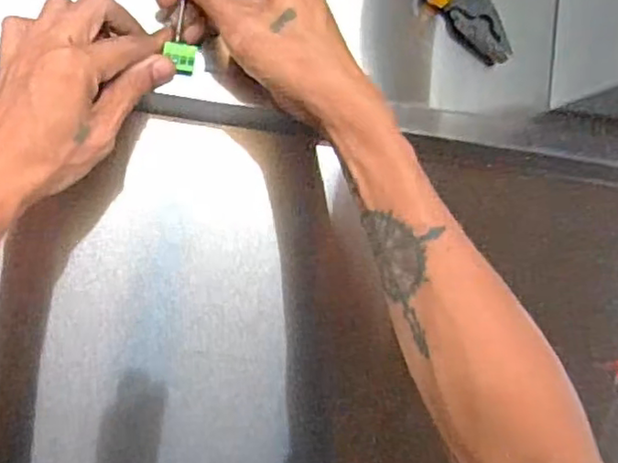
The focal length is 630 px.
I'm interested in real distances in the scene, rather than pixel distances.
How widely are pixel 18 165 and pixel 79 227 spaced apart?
28.5 centimetres

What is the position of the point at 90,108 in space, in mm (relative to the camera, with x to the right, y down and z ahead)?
(-128, -72, 354)

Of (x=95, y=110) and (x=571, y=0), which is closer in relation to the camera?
(x=95, y=110)

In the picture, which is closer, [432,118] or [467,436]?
[467,436]

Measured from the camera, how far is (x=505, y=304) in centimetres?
38.0

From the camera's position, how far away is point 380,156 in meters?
0.373

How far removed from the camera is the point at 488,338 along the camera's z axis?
0.370 meters

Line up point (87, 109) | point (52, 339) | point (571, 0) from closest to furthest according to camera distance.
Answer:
point (87, 109)
point (571, 0)
point (52, 339)

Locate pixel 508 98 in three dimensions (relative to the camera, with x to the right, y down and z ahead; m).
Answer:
(0.158, -0.109, 0.546)

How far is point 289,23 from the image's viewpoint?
359 millimetres

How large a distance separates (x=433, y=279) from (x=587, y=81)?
0.637 ft

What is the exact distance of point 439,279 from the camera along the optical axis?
1.225 feet

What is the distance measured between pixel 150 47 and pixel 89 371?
0.418m

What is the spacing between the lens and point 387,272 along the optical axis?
0.391 m

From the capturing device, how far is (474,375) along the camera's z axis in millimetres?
368

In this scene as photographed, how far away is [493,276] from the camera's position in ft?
1.258

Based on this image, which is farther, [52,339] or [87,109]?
[52,339]

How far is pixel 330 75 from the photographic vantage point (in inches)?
14.39

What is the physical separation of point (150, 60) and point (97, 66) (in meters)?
0.046

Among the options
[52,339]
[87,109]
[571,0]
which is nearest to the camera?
[87,109]

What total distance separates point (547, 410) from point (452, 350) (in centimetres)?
5.5

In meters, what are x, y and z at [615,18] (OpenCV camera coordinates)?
(0.192, -0.137, 0.440)
